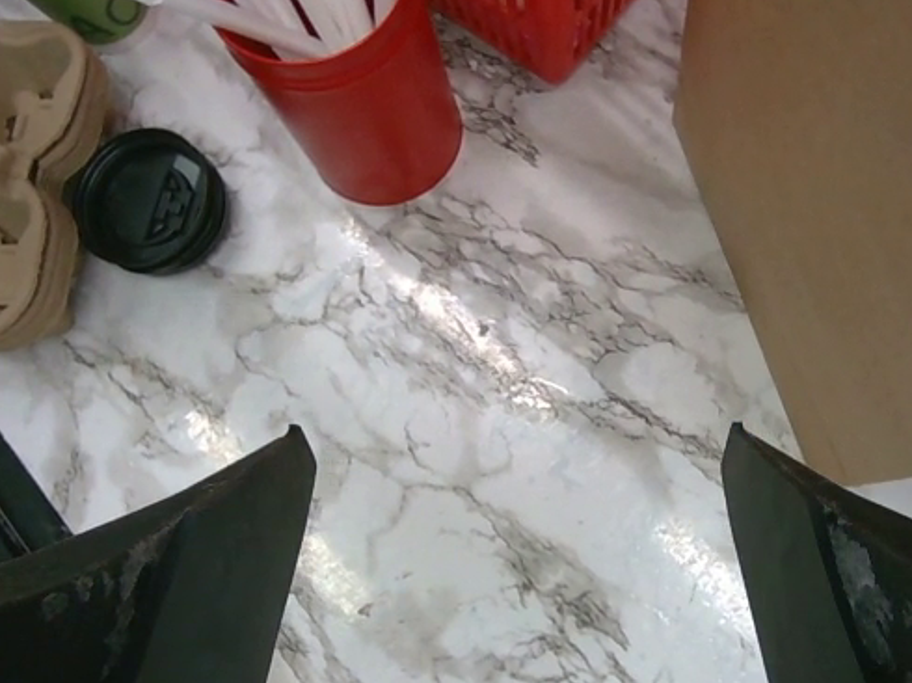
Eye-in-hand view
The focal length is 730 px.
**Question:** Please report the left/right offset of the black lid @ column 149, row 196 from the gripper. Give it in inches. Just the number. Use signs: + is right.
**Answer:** -9.8

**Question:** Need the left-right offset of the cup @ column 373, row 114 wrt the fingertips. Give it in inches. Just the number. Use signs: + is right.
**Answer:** -3.4

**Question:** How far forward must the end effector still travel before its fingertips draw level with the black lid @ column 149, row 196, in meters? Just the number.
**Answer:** 0.306

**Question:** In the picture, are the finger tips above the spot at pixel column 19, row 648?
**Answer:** yes

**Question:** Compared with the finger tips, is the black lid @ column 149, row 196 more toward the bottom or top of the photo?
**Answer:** top

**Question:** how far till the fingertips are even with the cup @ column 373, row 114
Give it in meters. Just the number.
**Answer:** 0.278

